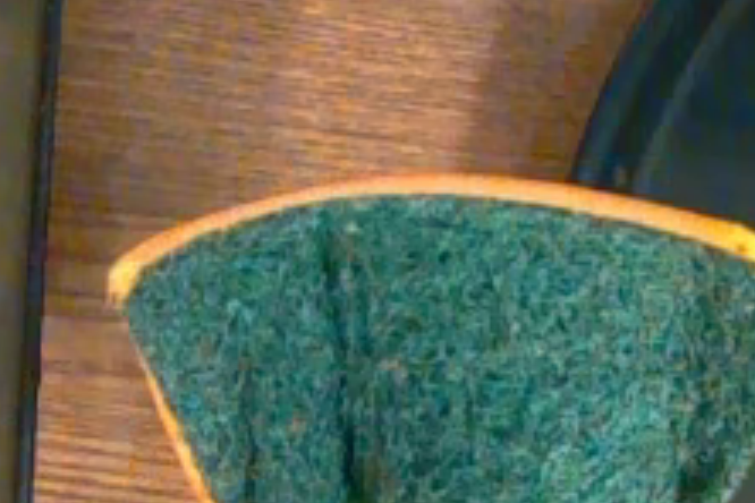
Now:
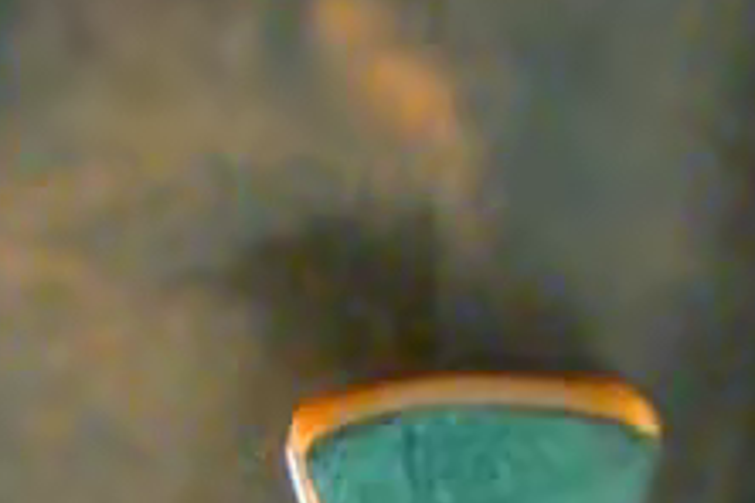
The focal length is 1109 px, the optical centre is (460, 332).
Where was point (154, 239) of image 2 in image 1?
out of view
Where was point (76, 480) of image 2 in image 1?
out of view
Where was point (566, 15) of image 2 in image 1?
out of view
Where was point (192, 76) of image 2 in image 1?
out of view
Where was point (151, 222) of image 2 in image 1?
out of view
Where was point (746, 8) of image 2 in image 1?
out of view
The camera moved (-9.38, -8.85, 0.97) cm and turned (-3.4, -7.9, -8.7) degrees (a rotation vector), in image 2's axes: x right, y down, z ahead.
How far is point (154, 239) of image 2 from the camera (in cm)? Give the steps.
Match in image 1: out of view, so can't triangulate
Depth by eye ≈ 18.3 cm
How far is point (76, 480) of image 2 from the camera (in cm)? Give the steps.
Match in image 1: out of view, so can't triangulate
Depth by eye ≈ 18.3 cm
